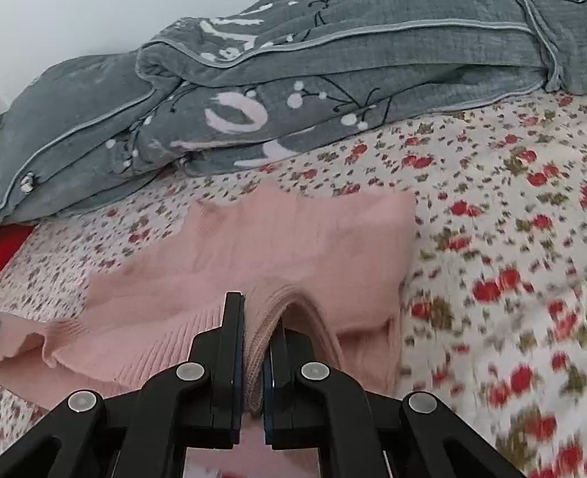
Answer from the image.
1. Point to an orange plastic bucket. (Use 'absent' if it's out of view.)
absent
